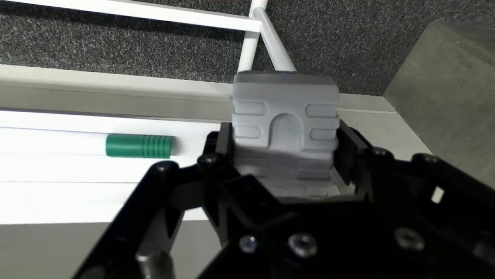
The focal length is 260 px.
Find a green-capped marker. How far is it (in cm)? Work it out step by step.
Location: (126, 145)
Edges: (138, 157), (139, 134)
Apparent span = √((139 - 138)² + (157 - 134)²) = 23 px
Actual span ≈ 1.6 cm
Depth = focal length · actual span / apparent span = 260 · 1.6 / 23 = 18.1 cm
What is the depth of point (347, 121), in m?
0.912
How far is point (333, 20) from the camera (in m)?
0.830
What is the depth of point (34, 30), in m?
0.745
